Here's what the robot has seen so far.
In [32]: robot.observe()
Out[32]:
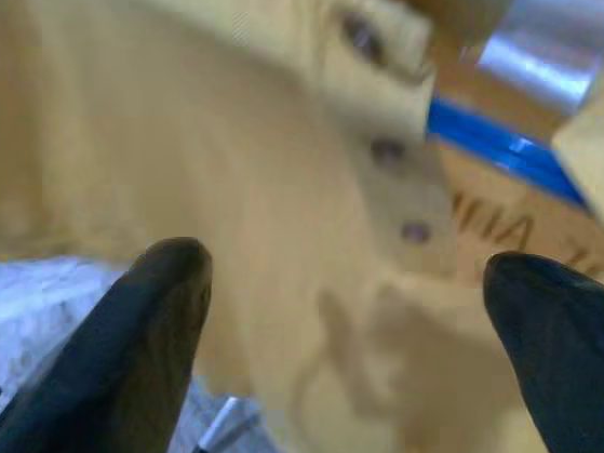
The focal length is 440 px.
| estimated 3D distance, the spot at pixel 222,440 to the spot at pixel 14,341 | 543 mm. |
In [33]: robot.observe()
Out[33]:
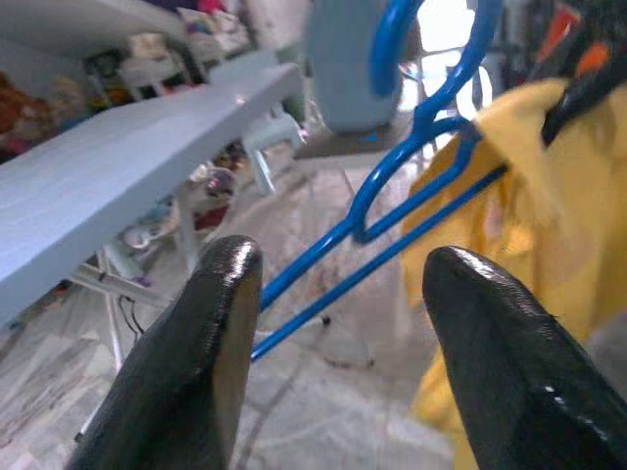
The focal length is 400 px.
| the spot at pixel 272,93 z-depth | 743 mm. |
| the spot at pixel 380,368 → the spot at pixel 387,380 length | 37 mm. |
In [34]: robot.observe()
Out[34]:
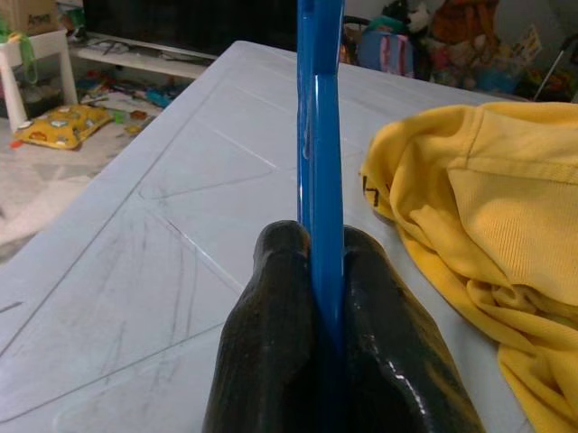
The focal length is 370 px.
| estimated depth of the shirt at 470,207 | 207 mm. |
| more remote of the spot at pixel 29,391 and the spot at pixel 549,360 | The spot at pixel 549,360. |
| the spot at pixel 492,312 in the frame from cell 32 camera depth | 96 mm. |
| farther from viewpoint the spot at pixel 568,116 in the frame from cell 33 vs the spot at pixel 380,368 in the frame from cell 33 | The spot at pixel 380,368 in the frame from cell 33. |
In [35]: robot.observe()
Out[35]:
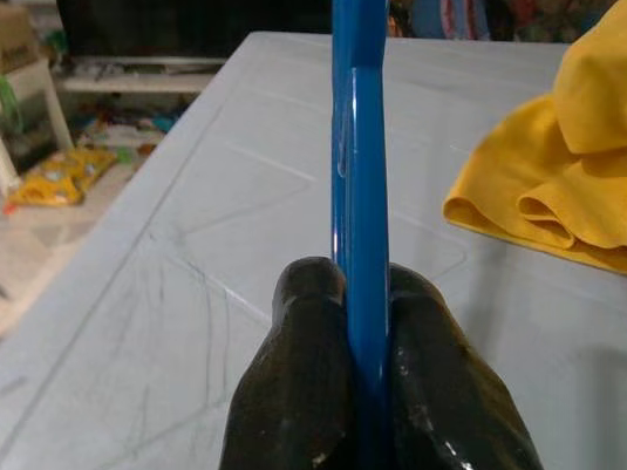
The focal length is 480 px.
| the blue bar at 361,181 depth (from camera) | 82 mm. |
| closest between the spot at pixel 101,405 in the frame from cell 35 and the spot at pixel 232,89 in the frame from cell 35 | The spot at pixel 101,405 in the frame from cell 35. |
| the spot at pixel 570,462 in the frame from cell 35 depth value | 147 mm. |
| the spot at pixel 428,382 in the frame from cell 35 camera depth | 60 mm. |
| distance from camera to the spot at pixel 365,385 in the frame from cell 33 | 976 mm. |
